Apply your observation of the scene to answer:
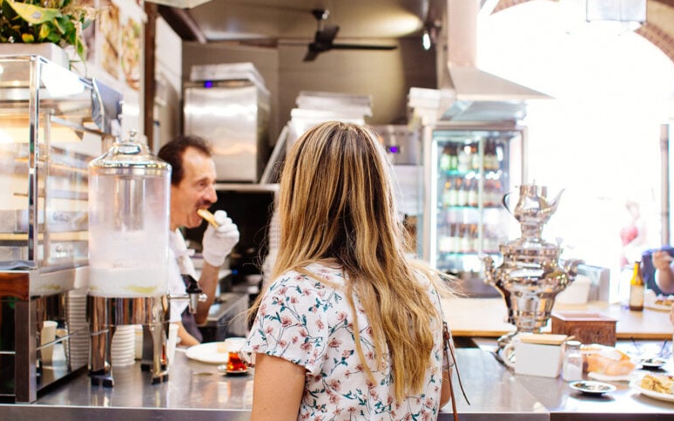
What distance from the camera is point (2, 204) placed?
1984 millimetres

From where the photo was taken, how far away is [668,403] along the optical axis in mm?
1984

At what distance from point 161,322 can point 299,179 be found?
88 cm

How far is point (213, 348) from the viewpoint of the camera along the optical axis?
245 cm

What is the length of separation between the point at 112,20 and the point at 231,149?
1.95 meters

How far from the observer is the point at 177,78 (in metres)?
6.65

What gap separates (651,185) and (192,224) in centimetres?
718

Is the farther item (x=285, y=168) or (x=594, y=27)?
(x=594, y=27)

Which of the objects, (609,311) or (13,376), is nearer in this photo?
(13,376)

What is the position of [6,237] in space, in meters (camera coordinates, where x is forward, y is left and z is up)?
(1.99, 0.94, -0.08)

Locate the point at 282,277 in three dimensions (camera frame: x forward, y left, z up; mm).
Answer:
(1431, 110, -136)

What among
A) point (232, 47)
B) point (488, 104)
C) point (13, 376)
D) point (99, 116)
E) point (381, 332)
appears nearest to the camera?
point (381, 332)

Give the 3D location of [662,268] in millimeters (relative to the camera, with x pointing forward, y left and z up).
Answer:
(5095, -2325, -411)

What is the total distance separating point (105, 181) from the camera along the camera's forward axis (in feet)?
7.17

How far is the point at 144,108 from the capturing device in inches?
213

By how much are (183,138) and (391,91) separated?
4.56 metres

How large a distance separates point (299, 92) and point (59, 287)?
5494 millimetres

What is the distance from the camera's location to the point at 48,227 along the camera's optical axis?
79.1 inches

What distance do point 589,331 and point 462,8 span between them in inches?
139

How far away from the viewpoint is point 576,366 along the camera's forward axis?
2.26 meters

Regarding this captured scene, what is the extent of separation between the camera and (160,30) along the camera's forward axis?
601cm

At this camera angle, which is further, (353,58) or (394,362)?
(353,58)

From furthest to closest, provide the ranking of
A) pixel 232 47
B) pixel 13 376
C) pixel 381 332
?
pixel 232 47
pixel 13 376
pixel 381 332
